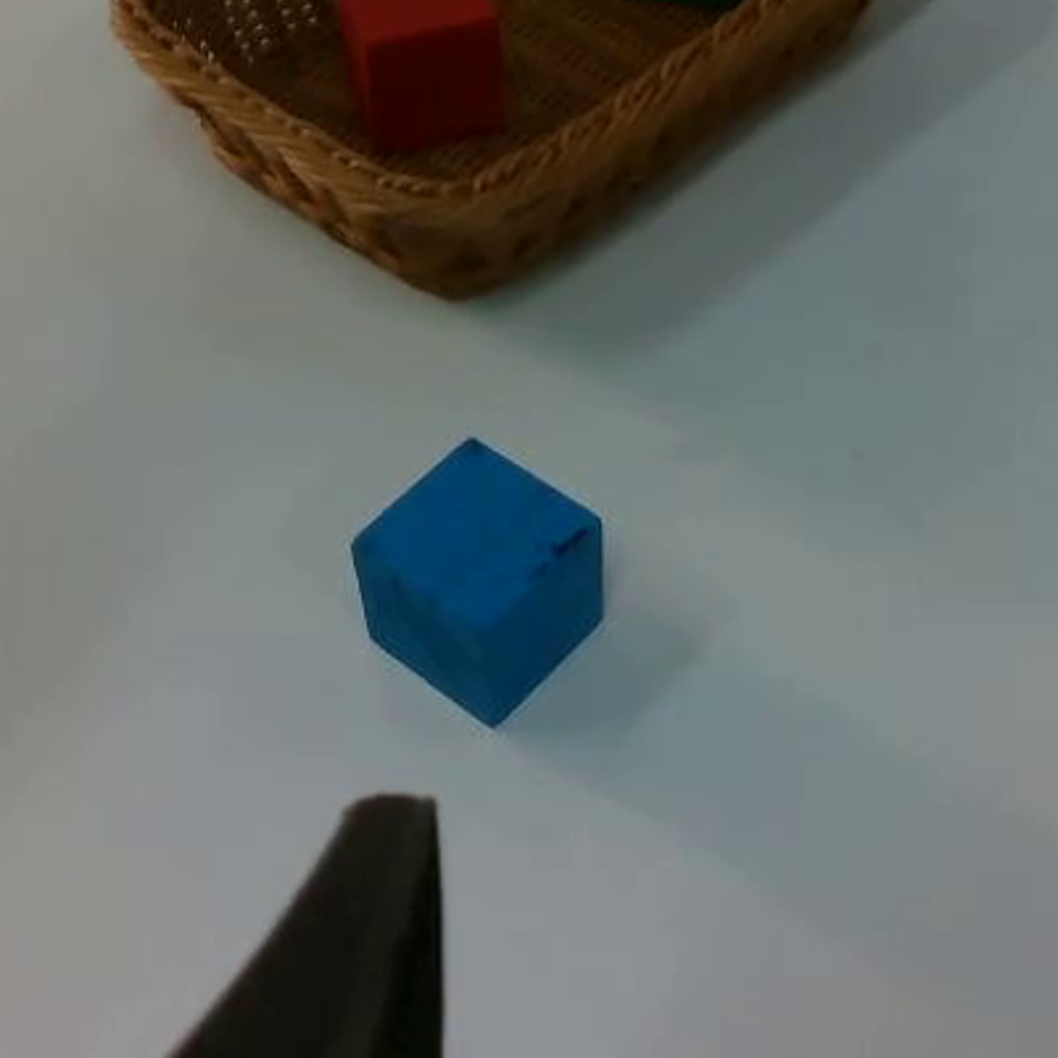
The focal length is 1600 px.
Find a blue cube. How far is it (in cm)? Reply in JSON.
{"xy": [481, 579], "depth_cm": 42.0}
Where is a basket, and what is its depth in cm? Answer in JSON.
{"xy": [457, 212], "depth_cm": 49.3}
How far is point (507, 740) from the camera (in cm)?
44.5
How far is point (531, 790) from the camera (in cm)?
43.5
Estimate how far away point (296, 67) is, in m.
0.633
